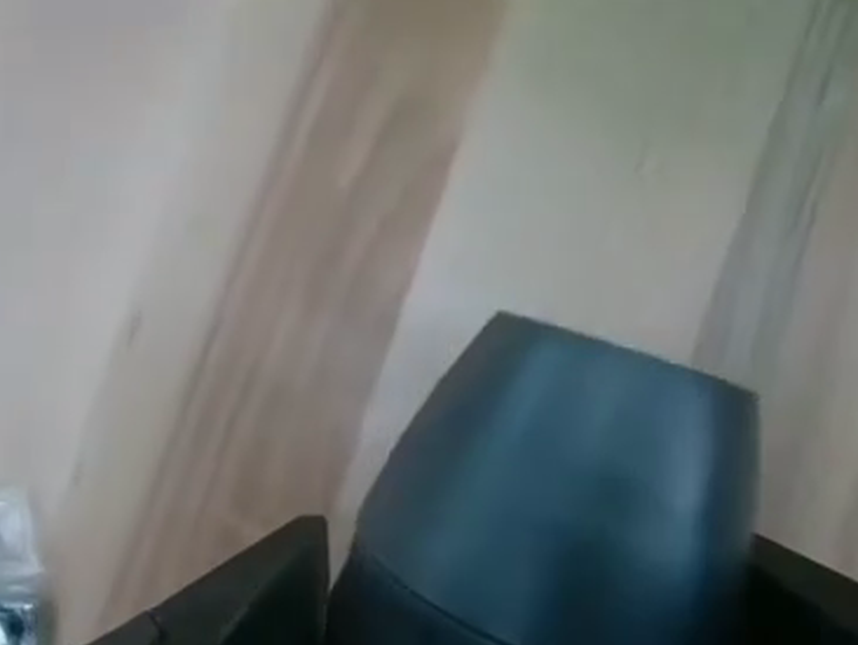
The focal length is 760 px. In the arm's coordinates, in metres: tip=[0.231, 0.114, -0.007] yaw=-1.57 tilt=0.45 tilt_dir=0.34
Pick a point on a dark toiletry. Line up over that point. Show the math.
Dark toiletry: pixel (542, 573)
Where the gripper would land: (520, 549)
Offset right in the image ≈ 0.005 m
Offset up in the image ≈ 0.001 m
Image right, in the arm's axes = (cos(yaw), sin(yaw)) = (cos(-1.57), sin(-1.57)) = (0.001, -1.000)
Image up, in the arm's axes = (-sin(yaw), cos(yaw)) = (1.000, 0.001)
Move = offset right · image right + offset up · image up = 0.005 · (0.001, -1.000) + 0.001 · (1.000, 0.001) = (0.001, -0.005) m
New position = tip + move = (0.231, 0.114) + (0.001, -0.005) = (0.232, 0.109) m
Length of the move = √(0.001² + (-0.005)²) = 0.005 m
Already lined up (within 0.02 m)? 0.005 < 0.02, so yes
